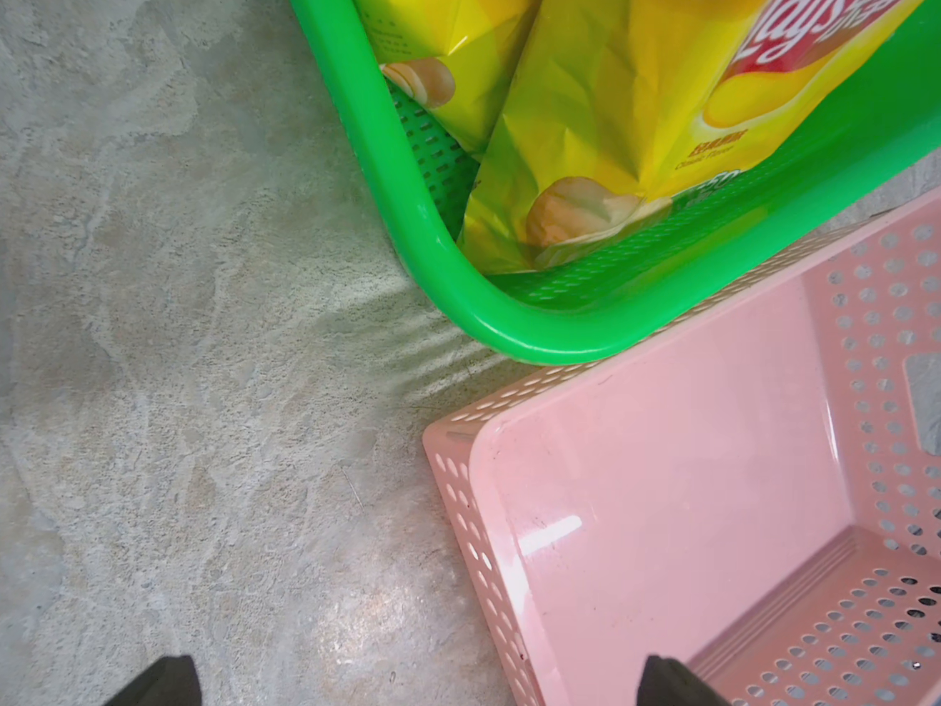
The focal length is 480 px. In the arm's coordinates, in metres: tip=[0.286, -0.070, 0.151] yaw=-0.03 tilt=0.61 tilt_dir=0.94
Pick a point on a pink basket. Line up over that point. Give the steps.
Pink basket: pixel (704, 499)
Going straight down, the gripper lands at: (316, 519)
Gap right in the picture ≈ 0.247 m
Gap up in the picture ≈ -0.008 m, after correcting for the viewing angle (in raw pixels, the point is above the landing spot)
Picture right, in the arm's axes = (cos(yaw), sin(yaw)) = (cos(-0.03), sin(-0.03)) = (1.000, -0.030)
Picture up, in the arm's axes = (-sin(yaw), cos(yaw)) = (0.030, 1.000)
Move = gap right * picture right + gap up * picture up = 0.247 * (1.000, -0.030) + (-0.008) * (0.030, 1.000) = (0.247, -0.015) m
Target = tip + move = (0.286, -0.070) + (0.247, -0.015) = (0.533, -0.085) m
Distance to move = sqrt(0.247^2 + (-0.015)^2) = 0.247 m
Lined up before the move (within 0.02 m)? 0.247 >= 0.02, so no
